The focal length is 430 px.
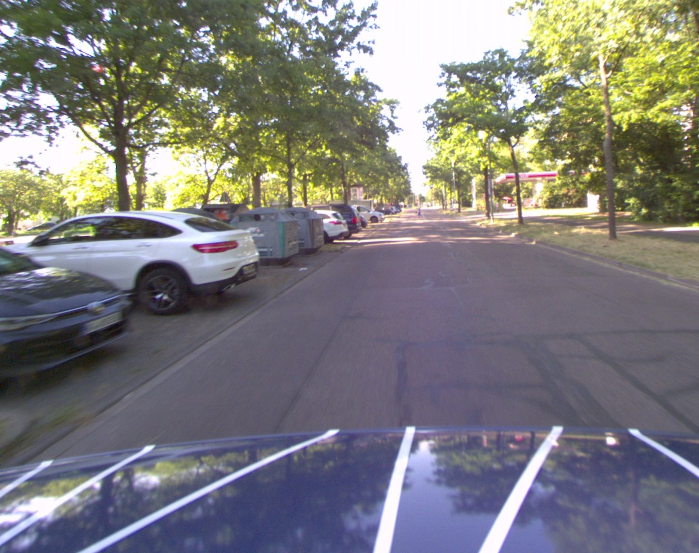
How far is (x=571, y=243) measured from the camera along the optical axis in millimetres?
13254

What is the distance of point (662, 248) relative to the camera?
33.6ft

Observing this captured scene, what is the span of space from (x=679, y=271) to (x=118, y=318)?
9.24 m

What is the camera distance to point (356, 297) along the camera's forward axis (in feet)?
27.3

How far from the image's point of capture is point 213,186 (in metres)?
38.8

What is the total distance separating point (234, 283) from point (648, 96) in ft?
62.3

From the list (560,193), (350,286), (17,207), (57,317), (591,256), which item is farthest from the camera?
(17,207)

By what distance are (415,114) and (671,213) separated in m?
15.3

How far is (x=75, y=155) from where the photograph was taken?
2494 cm

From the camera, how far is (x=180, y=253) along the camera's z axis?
7829 mm

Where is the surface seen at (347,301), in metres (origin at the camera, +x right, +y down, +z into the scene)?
(0.03, 0.41, 8.02)

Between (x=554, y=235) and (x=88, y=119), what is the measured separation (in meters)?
17.1

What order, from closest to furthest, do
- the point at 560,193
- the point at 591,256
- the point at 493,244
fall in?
1. the point at 591,256
2. the point at 493,244
3. the point at 560,193

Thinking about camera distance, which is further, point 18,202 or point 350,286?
point 18,202

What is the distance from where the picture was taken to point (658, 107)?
55.5ft

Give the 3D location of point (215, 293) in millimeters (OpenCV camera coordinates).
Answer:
(-1953, 206, 7116)

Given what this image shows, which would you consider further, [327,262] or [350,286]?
[327,262]

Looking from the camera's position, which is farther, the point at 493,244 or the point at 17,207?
the point at 17,207

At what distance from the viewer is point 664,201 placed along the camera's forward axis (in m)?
18.1

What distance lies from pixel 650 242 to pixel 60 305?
43.9 feet

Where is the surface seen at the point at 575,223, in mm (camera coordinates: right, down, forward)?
(12081, -2747, 21438)

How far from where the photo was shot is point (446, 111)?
21846mm

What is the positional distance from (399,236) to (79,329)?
18.8m
